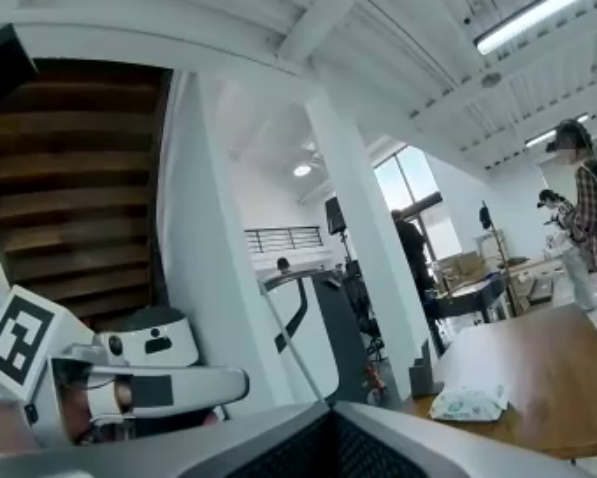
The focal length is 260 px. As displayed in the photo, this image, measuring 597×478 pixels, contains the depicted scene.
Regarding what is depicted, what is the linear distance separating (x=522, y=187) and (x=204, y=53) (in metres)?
6.09

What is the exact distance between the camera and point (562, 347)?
1.741 ft

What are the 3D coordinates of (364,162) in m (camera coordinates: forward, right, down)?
(1.796, 0.449, -0.540)

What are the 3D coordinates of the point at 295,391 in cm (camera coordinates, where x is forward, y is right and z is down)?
(140.2, -3.1, 88.9)

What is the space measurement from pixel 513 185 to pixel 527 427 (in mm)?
6219

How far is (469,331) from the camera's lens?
3.663ft

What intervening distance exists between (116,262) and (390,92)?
3054mm

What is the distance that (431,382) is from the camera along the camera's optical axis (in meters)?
0.68

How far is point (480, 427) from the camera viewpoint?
0.40 meters

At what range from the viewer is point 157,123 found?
5.718 feet

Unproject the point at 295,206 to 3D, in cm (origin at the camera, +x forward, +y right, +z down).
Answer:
(879.8, -9.4, -107.9)

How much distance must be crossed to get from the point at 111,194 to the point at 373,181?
1937 millimetres

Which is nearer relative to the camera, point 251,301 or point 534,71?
point 251,301

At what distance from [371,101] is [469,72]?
1156 millimetres

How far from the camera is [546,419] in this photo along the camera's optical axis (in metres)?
0.31

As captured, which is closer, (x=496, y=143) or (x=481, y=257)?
(x=496, y=143)

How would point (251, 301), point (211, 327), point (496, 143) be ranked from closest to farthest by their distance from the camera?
1. point (251, 301)
2. point (211, 327)
3. point (496, 143)

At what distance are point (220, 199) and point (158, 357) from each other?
1020 millimetres

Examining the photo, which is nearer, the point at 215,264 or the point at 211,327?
the point at 215,264

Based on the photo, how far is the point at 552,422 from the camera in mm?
296

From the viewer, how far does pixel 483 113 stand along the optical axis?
3.06 metres

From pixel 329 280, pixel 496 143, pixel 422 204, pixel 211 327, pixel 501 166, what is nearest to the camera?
pixel 211 327

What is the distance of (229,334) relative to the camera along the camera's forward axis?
1.36 meters
